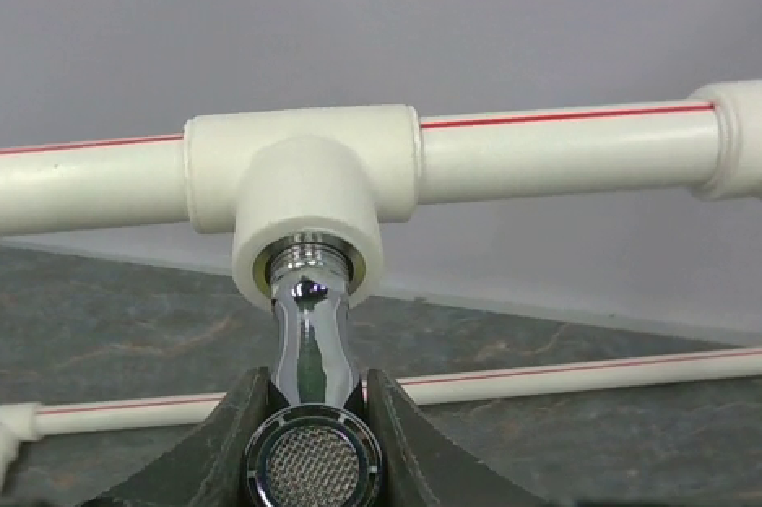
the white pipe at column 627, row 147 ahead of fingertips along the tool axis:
5.7 centimeters
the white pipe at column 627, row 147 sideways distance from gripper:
8.2 centimeters right
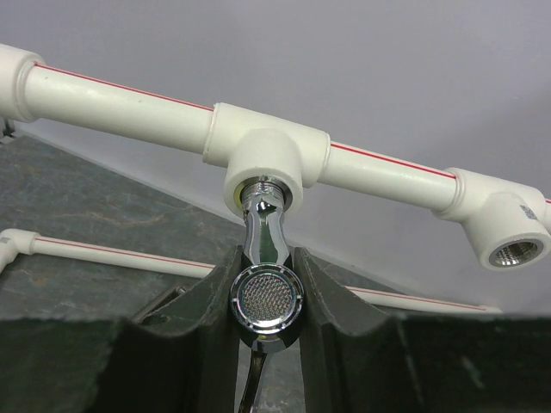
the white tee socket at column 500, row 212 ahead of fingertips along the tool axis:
4.0 centimeters
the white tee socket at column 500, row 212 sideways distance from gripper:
13.3 centimeters right
